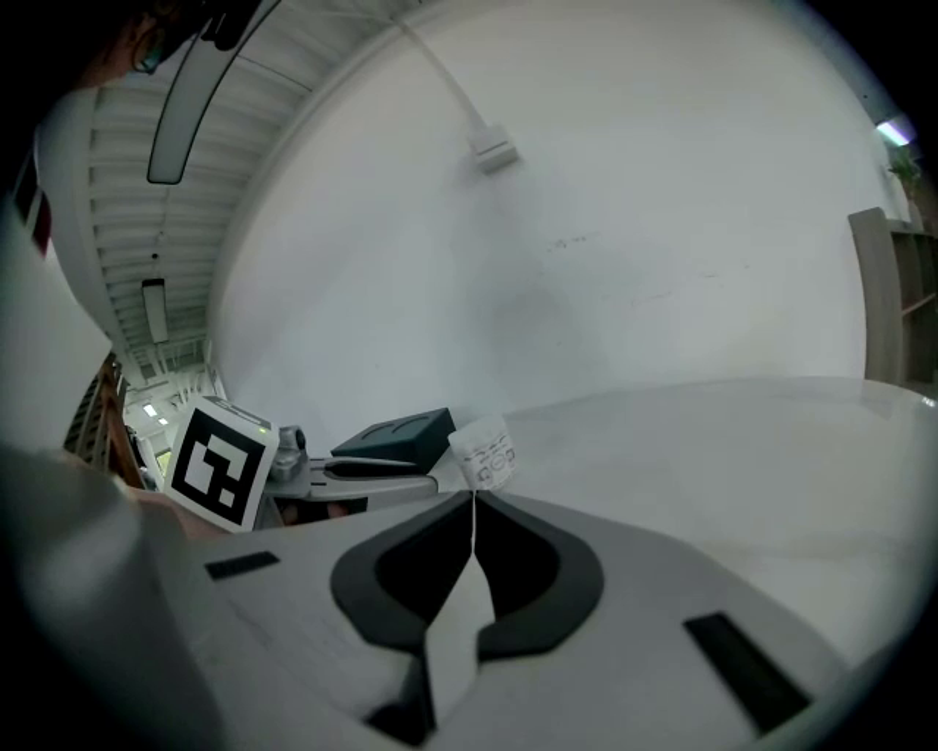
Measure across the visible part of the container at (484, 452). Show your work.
True span ≈ 7.2 cm
Opposite edges: (459, 466), (514, 444)
Span in pixels = √((514 - 459)² + (466 - 444)²) = 59 px
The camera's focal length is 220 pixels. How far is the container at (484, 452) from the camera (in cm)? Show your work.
Depth = focal length × true span / span in pixels = 220 × 7.2 / 59 = 26.8 cm
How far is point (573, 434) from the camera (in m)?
0.32
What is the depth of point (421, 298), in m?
0.51
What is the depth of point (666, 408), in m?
0.29
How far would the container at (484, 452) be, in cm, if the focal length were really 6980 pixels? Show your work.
Depth = focal length × true span / span in pixels = 6980 × 7.2 / 59 = 851.8 cm
